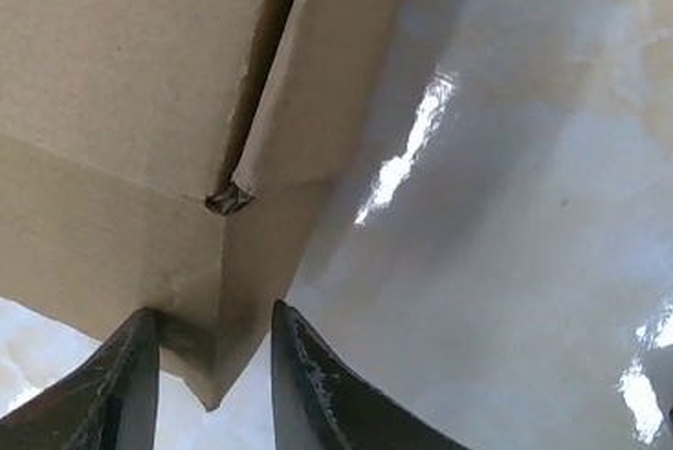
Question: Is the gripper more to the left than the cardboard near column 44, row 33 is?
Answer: Nope.

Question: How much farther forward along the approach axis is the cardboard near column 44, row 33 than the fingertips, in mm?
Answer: Approx. 21 millimeters.

